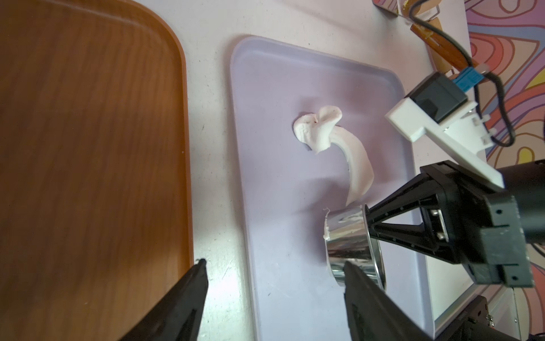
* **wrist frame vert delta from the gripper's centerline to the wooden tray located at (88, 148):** Up by 43 millimetres
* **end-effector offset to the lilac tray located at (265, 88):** Left by 8 millimetres, then up by 68 millimetres, then forward by 137 millimetres
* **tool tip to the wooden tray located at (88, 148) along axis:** 52 millimetres
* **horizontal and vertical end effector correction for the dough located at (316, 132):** Right by 43 millimetres, then up by 33 millimetres
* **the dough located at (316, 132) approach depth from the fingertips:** 117 millimetres
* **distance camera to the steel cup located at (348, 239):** 167 millimetres
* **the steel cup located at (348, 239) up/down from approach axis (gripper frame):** Down by 40 millimetres
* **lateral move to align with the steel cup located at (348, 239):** Right by 66 millimetres
